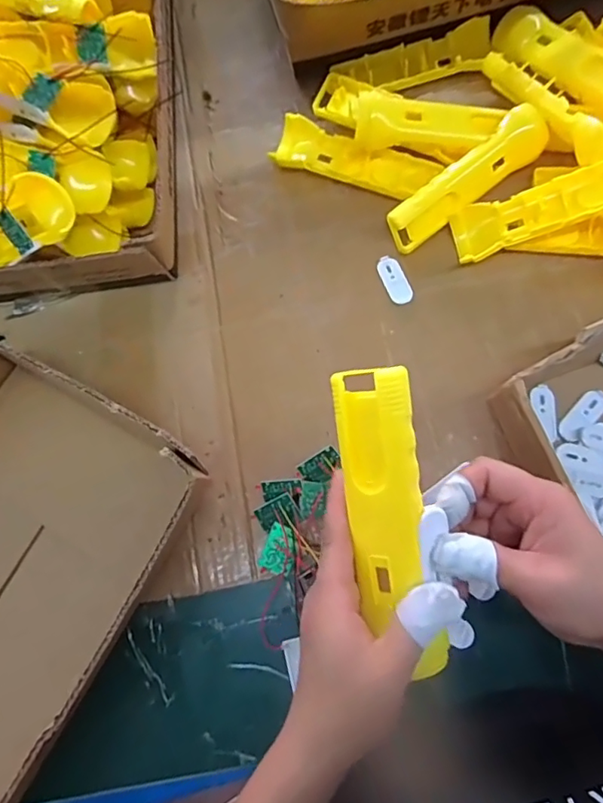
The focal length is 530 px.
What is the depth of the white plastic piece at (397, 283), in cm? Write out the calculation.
Endpoints: (382, 257), (406, 304)
Actual size ≈ 4.9 cm
Apparent size = √((406 - 382)² + (304 - 257)²) = 53 px
Distance = focal length · actual size / apparent size = 530 · 4.9 / 53 = 49.0 cm
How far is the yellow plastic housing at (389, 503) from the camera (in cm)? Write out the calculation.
Endpoints: (367, 369), (415, 679)
Actual size ≈ 16.6 cm
Apparent size = √((415 - 367)² + (679 - 369)²) = 314 px
Distance = focal length · actual size / apparent size = 530 · 16.6 / 314 = 28.0 cm
